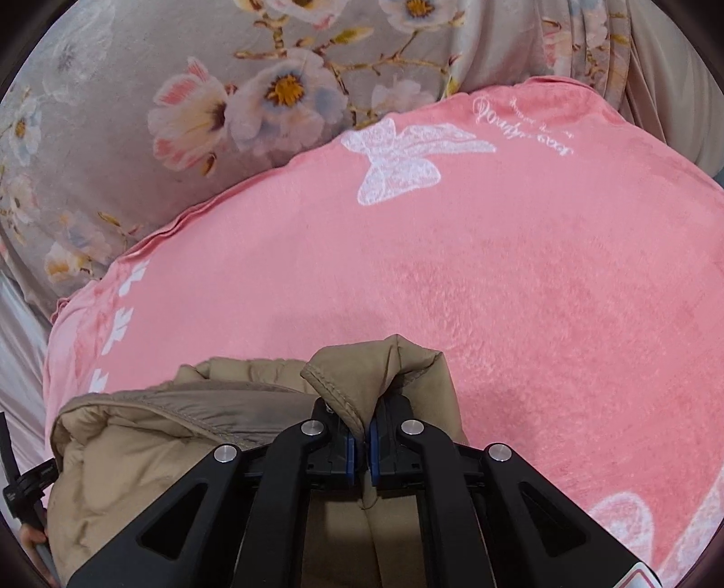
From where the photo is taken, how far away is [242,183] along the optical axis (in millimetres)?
488

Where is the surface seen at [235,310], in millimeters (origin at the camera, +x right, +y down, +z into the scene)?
(-136, 7, 277)

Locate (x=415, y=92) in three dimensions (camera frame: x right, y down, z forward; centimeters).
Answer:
(10.3, -41.8, 42.9)

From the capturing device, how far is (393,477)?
6.8cm

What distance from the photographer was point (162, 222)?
495 millimetres

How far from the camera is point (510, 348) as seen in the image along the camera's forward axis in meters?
0.148

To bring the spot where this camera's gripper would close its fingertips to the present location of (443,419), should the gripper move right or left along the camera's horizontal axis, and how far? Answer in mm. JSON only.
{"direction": "right", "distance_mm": 32}

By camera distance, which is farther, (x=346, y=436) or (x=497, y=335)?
(x=497, y=335)

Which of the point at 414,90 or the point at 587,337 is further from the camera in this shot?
the point at 414,90

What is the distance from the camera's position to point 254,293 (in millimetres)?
282

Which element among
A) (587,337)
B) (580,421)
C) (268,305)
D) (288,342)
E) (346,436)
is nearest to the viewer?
(346,436)

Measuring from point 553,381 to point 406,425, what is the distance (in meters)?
0.101

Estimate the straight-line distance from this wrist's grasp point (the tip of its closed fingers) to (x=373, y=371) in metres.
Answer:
0.032

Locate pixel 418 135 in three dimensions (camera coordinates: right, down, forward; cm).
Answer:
(9.1, -28.1, 39.8)

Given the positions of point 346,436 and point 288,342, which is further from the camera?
point 288,342

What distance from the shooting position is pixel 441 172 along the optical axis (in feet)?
0.992

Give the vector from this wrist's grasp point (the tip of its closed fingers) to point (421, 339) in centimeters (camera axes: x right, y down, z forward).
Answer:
(3.6, -1.4, 4.7)

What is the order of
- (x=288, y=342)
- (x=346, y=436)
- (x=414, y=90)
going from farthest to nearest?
(x=414, y=90)
(x=288, y=342)
(x=346, y=436)

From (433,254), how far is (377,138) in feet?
1.066

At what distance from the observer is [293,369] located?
0.569 ft

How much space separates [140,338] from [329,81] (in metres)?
0.549

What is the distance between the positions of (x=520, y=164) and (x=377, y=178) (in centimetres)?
18.7

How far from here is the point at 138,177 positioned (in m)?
0.373

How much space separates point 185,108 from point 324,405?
0.509 metres

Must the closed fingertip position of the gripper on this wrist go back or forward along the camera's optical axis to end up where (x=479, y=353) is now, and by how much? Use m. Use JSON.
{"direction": "forward", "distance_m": 0.026}

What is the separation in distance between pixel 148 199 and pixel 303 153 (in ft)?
1.129

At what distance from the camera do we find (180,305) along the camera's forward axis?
33.8 cm
